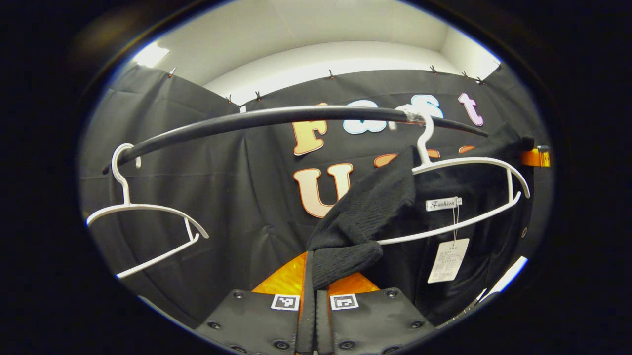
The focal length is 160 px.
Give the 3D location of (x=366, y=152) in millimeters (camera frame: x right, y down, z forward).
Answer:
(265, -164, 799)

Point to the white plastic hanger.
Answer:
(469,160)

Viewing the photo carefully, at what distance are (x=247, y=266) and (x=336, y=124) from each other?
3.545 feet

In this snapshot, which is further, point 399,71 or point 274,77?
point 274,77

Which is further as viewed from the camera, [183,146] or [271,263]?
[271,263]

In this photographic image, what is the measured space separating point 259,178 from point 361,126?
0.750 meters

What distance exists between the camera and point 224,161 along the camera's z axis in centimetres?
83.4

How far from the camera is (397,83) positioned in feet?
2.412

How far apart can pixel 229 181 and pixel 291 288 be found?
0.920 m

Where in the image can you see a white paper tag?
(448, 260)

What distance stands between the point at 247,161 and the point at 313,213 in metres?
0.617

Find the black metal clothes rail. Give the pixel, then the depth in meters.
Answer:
(276, 118), 0.146 meters

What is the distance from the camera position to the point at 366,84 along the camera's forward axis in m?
0.807

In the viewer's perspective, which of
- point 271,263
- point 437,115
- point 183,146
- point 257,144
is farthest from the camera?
point 257,144

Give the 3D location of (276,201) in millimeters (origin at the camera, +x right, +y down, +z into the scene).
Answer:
(-254, 159, 987)

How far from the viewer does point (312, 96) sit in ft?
3.038

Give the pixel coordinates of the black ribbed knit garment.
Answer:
(363,217)

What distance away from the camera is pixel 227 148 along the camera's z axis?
34.37 inches

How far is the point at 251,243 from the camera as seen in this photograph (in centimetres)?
84.8

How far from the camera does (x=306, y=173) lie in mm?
910

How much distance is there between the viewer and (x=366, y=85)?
2.643ft
